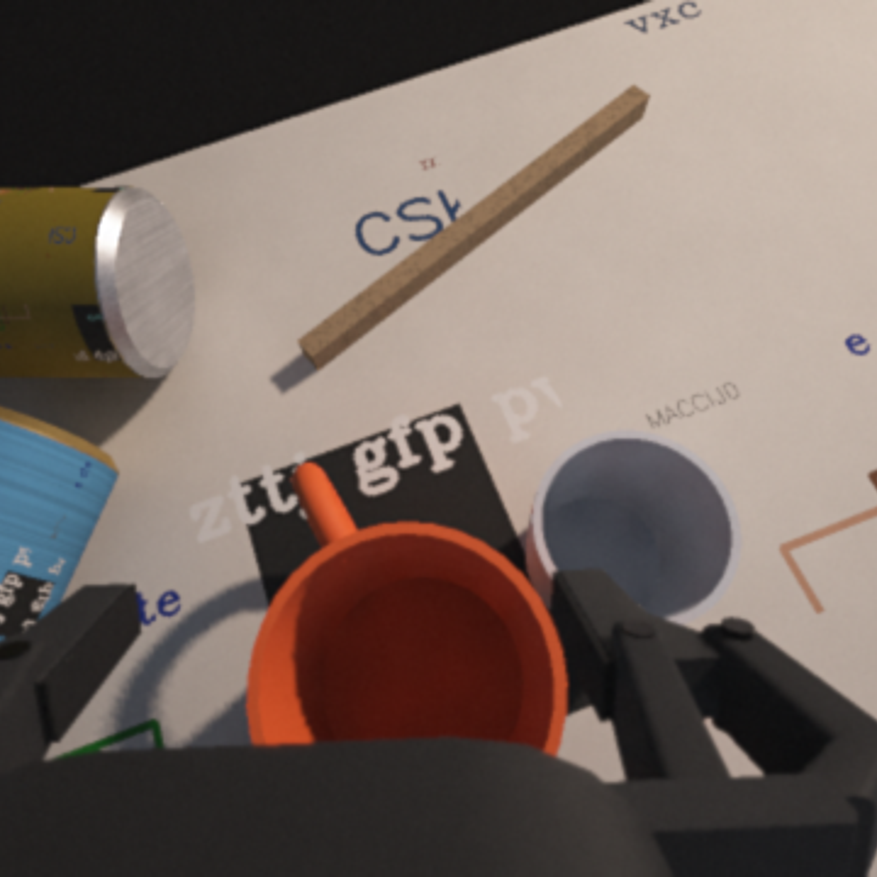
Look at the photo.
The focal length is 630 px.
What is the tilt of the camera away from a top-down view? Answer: 21°
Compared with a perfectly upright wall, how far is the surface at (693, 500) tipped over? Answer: 3°
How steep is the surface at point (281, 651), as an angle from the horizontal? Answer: 90°
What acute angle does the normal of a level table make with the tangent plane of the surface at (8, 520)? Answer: 42°
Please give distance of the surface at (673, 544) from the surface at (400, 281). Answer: 15.4cm
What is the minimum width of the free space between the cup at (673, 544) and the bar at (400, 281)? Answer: 10.9cm
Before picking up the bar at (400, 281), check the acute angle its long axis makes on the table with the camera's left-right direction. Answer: 42°
